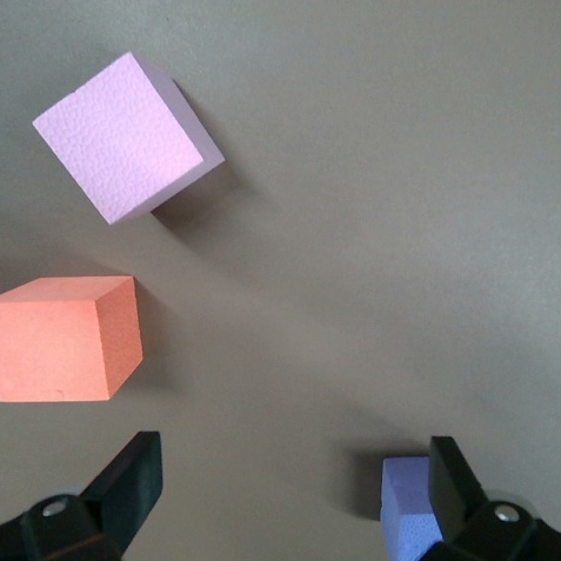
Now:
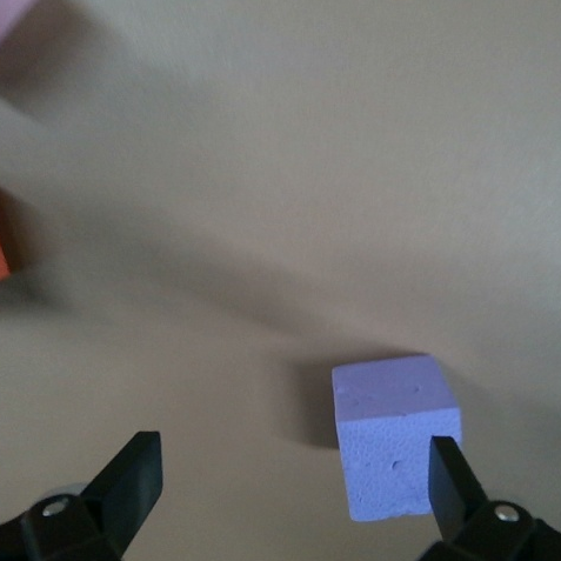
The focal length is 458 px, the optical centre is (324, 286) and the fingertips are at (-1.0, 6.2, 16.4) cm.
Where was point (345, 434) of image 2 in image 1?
[405, 523]
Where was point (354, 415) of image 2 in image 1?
[412, 510]
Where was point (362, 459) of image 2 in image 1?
[413, 542]
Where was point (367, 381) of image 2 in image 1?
[414, 476]
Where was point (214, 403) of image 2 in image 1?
[284, 475]
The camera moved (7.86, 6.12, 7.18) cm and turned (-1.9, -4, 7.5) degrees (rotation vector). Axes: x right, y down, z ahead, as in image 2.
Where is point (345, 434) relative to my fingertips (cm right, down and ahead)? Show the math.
In image 1: (405, 523)
Lens distortion: small
With the camera's turn undone = (405, 523) rotated by (1.9, 4, -7.5) degrees = (466, 493)
Disparity in x = 466 − 345 = 121 px
Pixels from centre = 466 − 324 = 142 px
Depth = (focal length × move right − pixels from centre × move ahead) ÷ disparity = (458 × 7.86 − 142 × 7.18) ÷ 121 = (3599.88 − 1019.56) ÷ 121 = 2580.32 ÷ 121 = 21.3 cm
Right of the camera = (x − centre x) × depth ÷ focal length = (345 − 324) × 21.3 ÷ 458 = 1.0 cm
Down from the camera = (y − centre y) × depth ÷ focal length = (434 − 286) × 21.3 ÷ 458 = 6.9 cm
Offset = (right, down, depth) − fingertips = (1.0, 6.9, 21.3) − (-1.0, 6.2, 16.4) = (2.0, 0.7, 4.9) cm
Is that point where the fingertips would close? no
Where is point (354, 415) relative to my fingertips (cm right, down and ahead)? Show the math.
In image 1: (412, 510)
Lens distortion: small
With the camera's turn undone = (412, 510) rotated by (1.9, 4, -7.5) degrees = (472, 480)
Disparity in x = 472 − 354 = 118 px
Pixels from centre = 472 − 324 = 148 px
Depth = (focal length × move right − pixels from centre × move ahead) ÷ disparity = (458 × 7.86 − 148 × 7.18) ÷ 118 = (3599.88 − 1062.64) ÷ 118 = 2537.24 ÷ 118 = 21.5 cm
Right of the camera = (x − centre x) × depth ÷ focal length = (354 − 324) × 21.5 ÷ 458 = 1.4 cm
Down from the camera = (y − centre y) × depth ÷ focal length = (415 − 286) × 21.5 ÷ 458 = 6.1 cm
Offset = (right, down, depth) − fingertips = (1.4, 6.1, 21.5) − (-1.0, 6.2, 16.4) = (2.4, -0.1, 5.1) cm
Is that point where the fingertips would close? no
